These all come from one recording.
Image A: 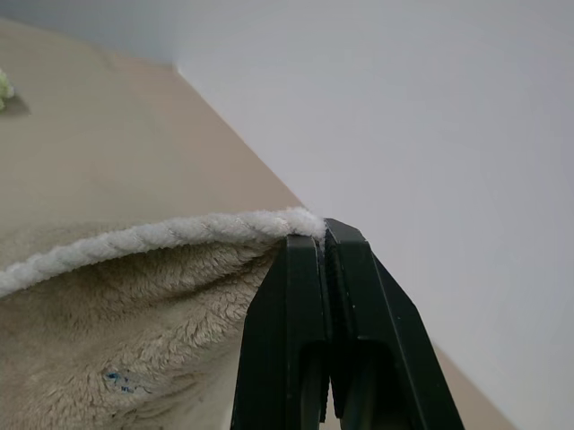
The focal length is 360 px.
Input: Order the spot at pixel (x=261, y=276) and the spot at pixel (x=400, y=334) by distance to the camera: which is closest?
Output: the spot at pixel (x=400, y=334)
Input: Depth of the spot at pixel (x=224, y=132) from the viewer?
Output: 0.787 m
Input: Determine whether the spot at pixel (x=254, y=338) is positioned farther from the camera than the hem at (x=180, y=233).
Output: no
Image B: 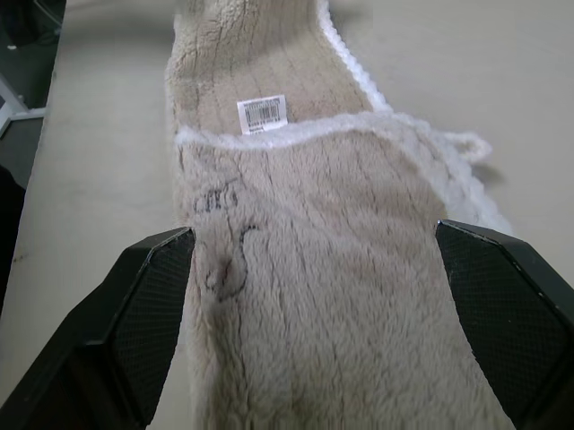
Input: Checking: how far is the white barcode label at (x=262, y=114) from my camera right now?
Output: 0.162 m
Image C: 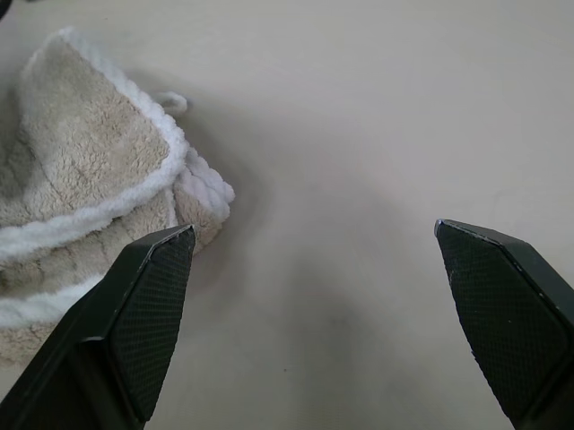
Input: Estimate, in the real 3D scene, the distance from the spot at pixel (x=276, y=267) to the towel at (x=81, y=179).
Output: 0.094 m
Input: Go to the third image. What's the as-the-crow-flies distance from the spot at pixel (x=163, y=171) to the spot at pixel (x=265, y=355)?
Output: 0.081 m
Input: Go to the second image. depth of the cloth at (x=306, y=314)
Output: 0.103 m
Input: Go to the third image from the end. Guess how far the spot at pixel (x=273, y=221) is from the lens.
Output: 0.085 m
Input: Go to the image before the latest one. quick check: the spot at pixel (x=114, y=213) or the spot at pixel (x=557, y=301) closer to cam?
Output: the spot at pixel (x=557, y=301)
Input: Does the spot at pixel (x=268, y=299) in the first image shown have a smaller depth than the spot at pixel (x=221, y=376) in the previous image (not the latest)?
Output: yes
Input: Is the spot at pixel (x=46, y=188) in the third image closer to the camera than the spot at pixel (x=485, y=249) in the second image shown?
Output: no
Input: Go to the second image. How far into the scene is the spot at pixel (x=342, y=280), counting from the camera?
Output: 0.109 m
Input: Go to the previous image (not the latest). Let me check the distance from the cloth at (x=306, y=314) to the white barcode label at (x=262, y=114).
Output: 0.096 m
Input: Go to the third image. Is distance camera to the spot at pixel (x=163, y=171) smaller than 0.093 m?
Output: no
